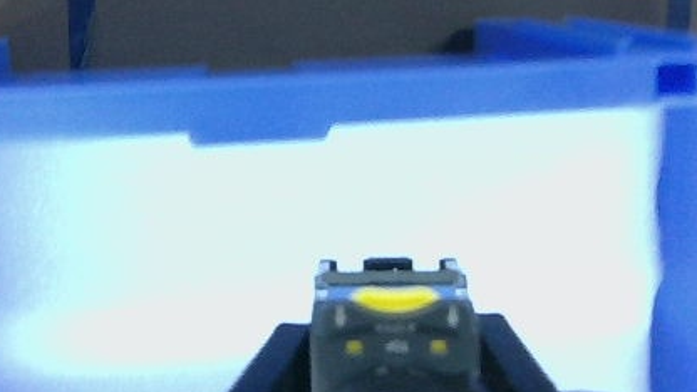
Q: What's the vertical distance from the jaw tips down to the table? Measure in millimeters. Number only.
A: 152
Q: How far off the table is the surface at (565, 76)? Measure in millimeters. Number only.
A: 138
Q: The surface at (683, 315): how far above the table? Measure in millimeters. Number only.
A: 41
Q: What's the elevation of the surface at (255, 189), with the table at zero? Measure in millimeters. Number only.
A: 24
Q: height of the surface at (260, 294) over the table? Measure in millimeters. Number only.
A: 26
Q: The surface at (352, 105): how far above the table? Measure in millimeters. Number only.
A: 138
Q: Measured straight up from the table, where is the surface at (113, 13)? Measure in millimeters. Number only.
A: 0
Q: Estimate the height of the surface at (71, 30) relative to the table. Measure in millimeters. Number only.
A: 0
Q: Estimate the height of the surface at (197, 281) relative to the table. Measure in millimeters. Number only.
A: 26
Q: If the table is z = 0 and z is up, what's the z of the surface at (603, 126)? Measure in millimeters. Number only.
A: 27
